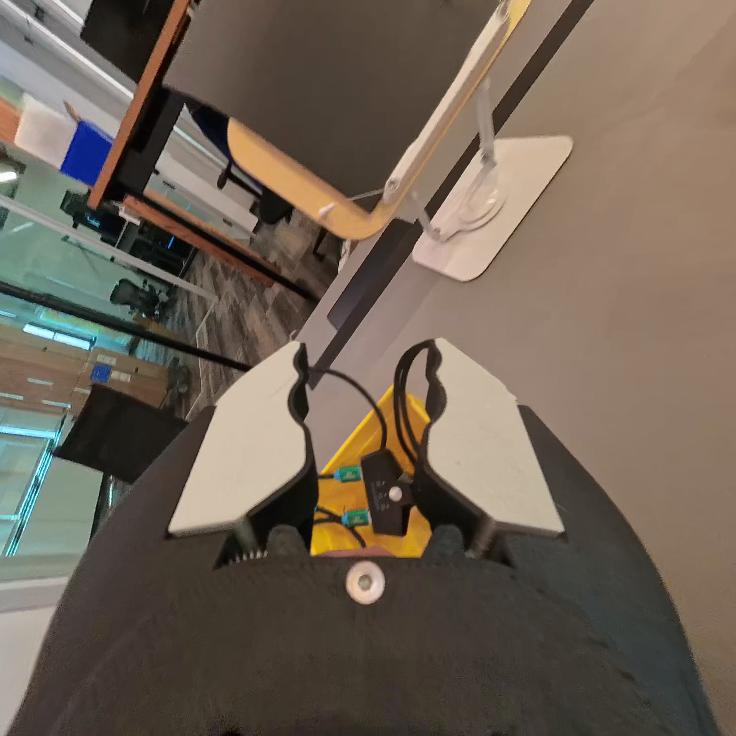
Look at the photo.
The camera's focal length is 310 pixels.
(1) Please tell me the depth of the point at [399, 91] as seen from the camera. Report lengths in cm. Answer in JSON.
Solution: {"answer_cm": 34.4}
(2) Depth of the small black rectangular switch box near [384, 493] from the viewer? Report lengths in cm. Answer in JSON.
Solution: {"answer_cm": 35.2}
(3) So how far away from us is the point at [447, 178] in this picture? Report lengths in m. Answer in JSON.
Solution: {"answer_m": 0.563}
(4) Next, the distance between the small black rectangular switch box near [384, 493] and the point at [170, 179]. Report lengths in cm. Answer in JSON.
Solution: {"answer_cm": 398.3}
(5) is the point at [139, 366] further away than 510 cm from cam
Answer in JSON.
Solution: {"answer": false}
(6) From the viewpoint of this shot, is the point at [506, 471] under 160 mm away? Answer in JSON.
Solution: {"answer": true}
